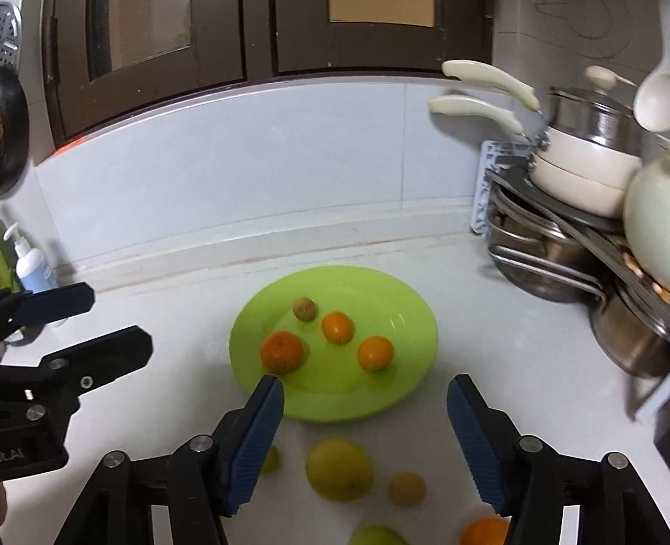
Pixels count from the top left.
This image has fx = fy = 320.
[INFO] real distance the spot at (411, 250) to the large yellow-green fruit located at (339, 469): 36 centimeters
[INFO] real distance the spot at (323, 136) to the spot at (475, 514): 46 centimeters
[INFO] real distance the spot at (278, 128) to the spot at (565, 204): 38 centimeters
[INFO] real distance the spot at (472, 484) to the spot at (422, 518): 5 centimeters
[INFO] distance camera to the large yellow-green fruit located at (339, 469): 19 centimeters
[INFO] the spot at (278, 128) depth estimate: 40 centimeters
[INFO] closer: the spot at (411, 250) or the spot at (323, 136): the spot at (323, 136)
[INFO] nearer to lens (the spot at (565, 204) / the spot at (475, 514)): the spot at (475, 514)
